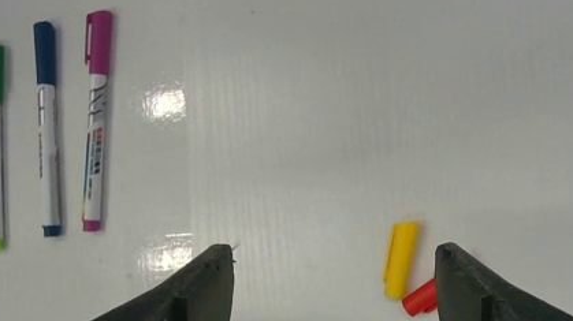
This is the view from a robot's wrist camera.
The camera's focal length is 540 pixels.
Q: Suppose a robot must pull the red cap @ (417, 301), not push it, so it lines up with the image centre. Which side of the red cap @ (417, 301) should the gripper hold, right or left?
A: left
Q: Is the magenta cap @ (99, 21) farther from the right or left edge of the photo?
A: right
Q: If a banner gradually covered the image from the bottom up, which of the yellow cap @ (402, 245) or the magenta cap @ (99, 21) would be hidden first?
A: the yellow cap
